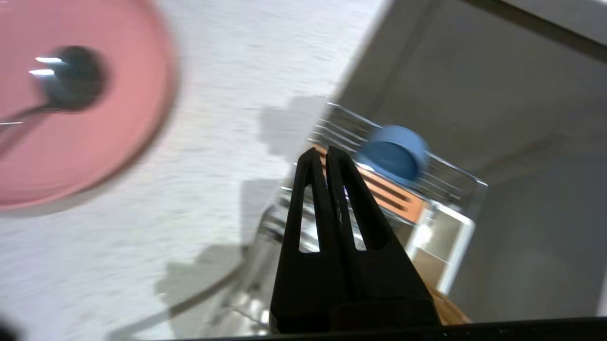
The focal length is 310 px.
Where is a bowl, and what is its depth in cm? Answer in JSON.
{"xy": [393, 156], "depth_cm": 51.3}
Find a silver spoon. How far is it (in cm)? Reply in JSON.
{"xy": [71, 78], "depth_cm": 23.3}
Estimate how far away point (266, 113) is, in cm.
25.0
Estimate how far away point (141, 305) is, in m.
0.208
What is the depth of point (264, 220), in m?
0.225
